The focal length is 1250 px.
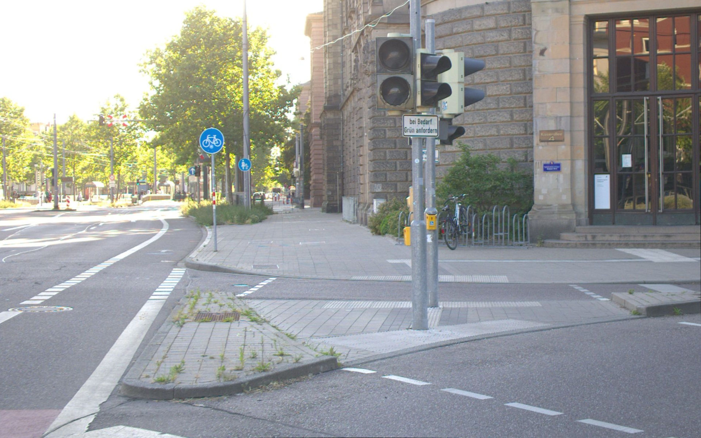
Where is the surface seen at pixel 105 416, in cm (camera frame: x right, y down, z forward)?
(-164, 136, 847)

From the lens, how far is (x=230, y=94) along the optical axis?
6993cm

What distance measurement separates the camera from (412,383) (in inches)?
388

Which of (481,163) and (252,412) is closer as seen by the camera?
(252,412)

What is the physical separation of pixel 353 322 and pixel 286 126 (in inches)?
2381

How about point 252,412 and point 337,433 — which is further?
point 252,412

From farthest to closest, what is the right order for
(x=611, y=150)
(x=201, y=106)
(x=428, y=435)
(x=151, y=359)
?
(x=201, y=106), (x=611, y=150), (x=151, y=359), (x=428, y=435)

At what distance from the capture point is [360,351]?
38.3 feet

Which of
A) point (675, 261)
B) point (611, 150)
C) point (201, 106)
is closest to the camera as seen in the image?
point (675, 261)

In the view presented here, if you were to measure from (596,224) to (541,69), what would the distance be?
14.3ft

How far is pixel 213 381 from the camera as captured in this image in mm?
9348

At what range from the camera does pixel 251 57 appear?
7116cm

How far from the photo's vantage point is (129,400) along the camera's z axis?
8.92 meters

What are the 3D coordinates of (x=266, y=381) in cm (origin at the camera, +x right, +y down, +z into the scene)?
(-61, 124, 931)

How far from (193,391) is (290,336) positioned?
378cm

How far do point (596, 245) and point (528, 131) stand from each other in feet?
14.7

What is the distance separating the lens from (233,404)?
28.8 ft

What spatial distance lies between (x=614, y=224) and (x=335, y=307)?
1575cm

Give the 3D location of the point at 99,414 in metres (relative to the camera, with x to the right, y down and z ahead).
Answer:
(-1.69, 1.35, 8.49)

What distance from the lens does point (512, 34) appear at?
32.1m

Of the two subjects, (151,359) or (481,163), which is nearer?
(151,359)

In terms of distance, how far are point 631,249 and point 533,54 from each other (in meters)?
6.19

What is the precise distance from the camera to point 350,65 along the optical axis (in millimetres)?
79272
